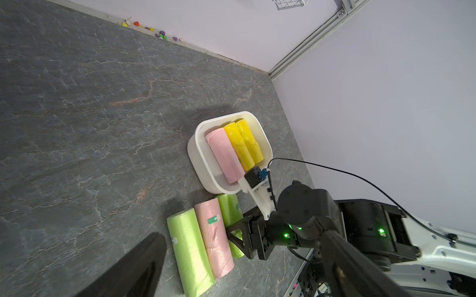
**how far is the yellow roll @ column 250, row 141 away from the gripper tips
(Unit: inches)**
14.2 in

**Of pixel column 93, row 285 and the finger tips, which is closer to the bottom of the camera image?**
Pixel column 93, row 285

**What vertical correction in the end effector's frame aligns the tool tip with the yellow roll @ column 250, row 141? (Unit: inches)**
4.1 in down

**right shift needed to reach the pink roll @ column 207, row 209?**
No

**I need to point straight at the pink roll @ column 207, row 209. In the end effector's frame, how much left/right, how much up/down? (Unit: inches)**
2.5 in to the left, 6.4 in down

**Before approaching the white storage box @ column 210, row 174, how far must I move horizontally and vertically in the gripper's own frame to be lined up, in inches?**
2.4 in to the left, 4.6 in down

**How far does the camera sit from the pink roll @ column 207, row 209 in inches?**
12.9 in

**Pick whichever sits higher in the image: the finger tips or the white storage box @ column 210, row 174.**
The white storage box @ column 210, row 174

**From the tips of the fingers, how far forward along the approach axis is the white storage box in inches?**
8.8 in

